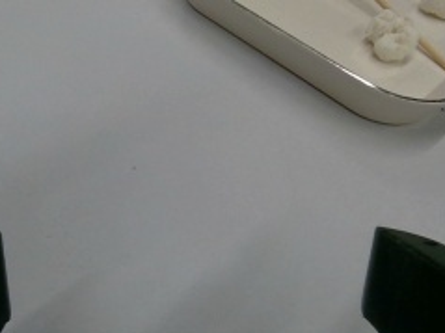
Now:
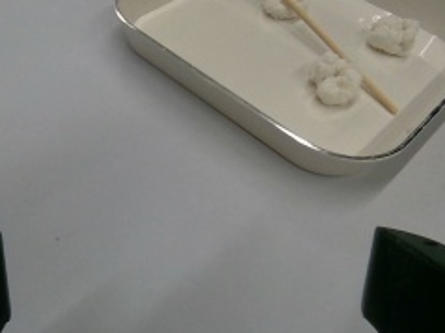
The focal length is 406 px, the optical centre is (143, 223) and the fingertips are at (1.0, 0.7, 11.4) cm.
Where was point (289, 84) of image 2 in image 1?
[346, 41]
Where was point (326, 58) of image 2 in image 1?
[385, 15]
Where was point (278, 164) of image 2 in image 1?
[339, 115]
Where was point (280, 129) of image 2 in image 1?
[344, 71]
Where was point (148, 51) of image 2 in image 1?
[210, 5]
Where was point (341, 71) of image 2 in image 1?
[399, 28]
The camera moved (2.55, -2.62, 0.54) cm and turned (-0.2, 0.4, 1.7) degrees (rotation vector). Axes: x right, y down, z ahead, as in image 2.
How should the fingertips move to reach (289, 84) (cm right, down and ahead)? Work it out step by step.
In image 1: (346, 41)
Lens distortion: small
Corrected for the turn = (346, 41) rotated by (0.2, -0.4, -1.7) degrees = (337, 34)
Parallax in y = 34 - 84 = -50 px
Pixels from centre = 34 - 223 = -189 px
Depth = (focal length * move down - pixels from centre * move ahead) / parallax = (406 * (-2.62) - (-189) * 0.54) / (-50) = (-1063.72 - (-102.06)) / (-50) = -961.66 / (-50) = 19.2 cm
Right of the camera = (x - centre x) * depth / focal length = (289 - 143) * 19.2 / 406 = 6.9 cm
Down from the camera = (y - centre y) * depth / focal length = (84 - 223) * 19.2 / 406 = -6.6 cm
Offset = (right, down, depth) - fingertips = (6.9, -6.6, 19.2) - (1.0, 0.7, 11.4) = (5.9, -7.3, 7.8) cm
Between the fingers? no
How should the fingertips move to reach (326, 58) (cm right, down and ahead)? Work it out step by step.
In image 1: (385, 15)
Lens distortion: small
Corrected for the turn = (385, 15) rotated by (0.2, -0.4, -1.7) degrees = (375, 7)
Parallax in y = 7 - 58 = -51 px
Pixels from centre = 7 - 223 = -216 px
Depth = (focal length * move down - pixels from centre * move ahead) / parallax = (406 * (-2.62) - (-216) * 0.54) / (-51) = (-1063.72 - (-116.64)) / (-51) = -947.08 / (-51) = 18.6 cm
Right of the camera = (x - centre x) * depth / focal length = (326 - 143) * 18.6 / 406 = 8.4 cm
Down from the camera = (y - centre y) * depth / focal length = (58 - 223) * 18.6 / 406 = -7.6 cm
Offset = (right, down, depth) - fingertips = (8.4, -7.6, 18.6) - (1.0, 0.7, 11.4) = (7.4, -8.3, 7.2) cm
Between the fingers? no
